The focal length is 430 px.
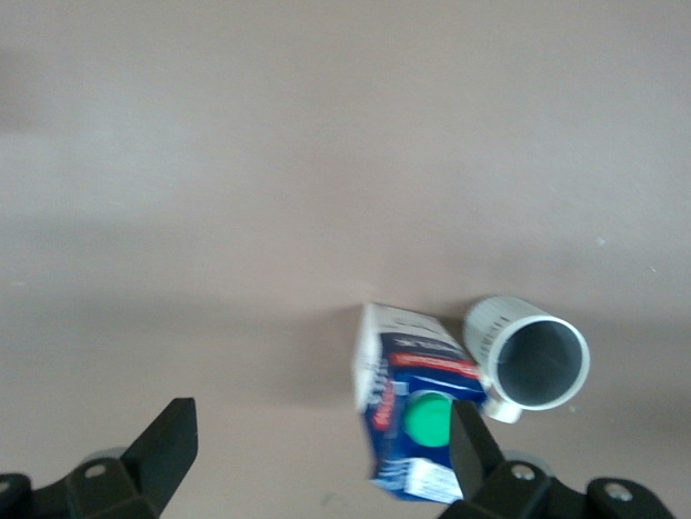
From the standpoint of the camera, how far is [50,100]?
16.53 inches

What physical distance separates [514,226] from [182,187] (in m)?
0.338

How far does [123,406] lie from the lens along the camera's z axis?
18.20 inches

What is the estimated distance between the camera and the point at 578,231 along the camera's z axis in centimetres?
43.9

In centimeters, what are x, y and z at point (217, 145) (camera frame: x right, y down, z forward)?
(-12.7, -11.3, 42.6)

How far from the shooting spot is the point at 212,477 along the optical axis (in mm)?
474

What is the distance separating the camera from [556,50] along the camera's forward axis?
0.416 m

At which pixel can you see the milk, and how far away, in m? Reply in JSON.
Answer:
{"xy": [420, 375], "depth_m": 0.262}

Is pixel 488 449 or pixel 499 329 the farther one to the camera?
pixel 499 329

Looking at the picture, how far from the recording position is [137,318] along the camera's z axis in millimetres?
449

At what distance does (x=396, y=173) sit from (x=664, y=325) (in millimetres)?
331

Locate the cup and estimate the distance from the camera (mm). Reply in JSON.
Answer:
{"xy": [536, 359], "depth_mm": 423}

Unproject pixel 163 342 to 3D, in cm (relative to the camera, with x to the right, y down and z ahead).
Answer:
(-19.1, 8.8, 45.3)

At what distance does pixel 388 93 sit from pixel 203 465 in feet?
1.440

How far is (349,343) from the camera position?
1.489ft

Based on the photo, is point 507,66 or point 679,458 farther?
point 679,458

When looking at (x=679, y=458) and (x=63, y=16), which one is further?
(x=679, y=458)

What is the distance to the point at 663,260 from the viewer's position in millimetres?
444

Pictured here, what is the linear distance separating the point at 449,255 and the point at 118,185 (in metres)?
0.341
